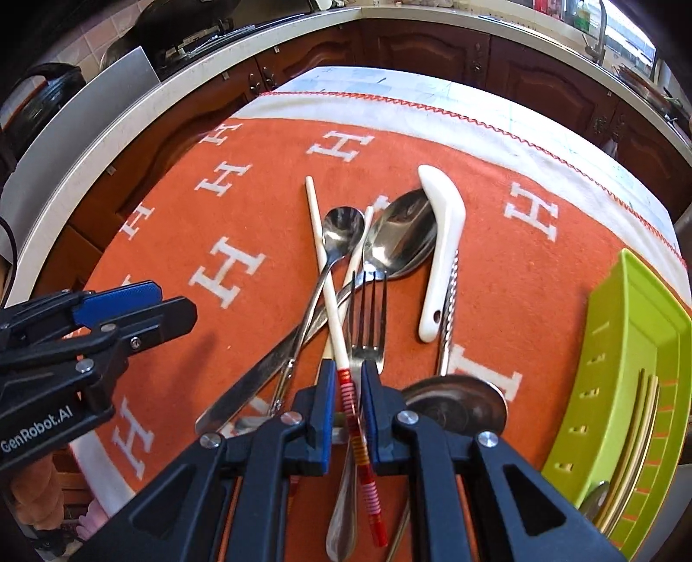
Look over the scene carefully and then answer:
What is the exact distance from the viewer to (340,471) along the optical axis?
113 millimetres

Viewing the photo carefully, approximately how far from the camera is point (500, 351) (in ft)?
0.416

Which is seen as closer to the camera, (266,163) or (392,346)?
(392,346)

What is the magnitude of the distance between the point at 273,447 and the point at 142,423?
149 millimetres

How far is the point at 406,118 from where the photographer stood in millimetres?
221

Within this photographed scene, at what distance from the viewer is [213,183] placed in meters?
0.214

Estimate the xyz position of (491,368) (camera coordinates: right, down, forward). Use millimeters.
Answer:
(78, 38, 124)

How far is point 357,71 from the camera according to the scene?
1.011 ft

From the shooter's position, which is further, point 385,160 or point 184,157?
point 184,157

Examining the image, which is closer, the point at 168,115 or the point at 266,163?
the point at 266,163

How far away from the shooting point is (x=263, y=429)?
0.073m

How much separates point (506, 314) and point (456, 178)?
11.2 centimetres

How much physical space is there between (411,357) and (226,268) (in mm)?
134

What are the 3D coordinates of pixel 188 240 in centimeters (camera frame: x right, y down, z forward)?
(-13.1, -4.8, 18.8)

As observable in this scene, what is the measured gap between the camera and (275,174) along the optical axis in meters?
0.204

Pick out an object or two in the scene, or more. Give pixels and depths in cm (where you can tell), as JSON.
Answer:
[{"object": "green slotted tray", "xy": [623, 346]}, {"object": "large steel spoon", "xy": [402, 234], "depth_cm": 14.3}, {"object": "fork", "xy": [369, 354]}, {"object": "small steel spoon", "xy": [344, 227], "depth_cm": 15.3}, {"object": "ladle", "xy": [459, 404], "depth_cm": 9.9}, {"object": "chopstick", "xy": [322, 260], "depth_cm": 15.5}]

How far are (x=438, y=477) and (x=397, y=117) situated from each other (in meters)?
0.288

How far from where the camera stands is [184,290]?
0.168 m
